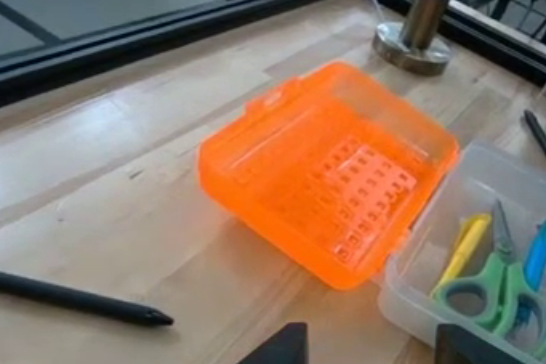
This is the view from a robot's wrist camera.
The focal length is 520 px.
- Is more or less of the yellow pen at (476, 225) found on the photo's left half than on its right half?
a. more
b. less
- b
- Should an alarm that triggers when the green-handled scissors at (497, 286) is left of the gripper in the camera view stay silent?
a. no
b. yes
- b
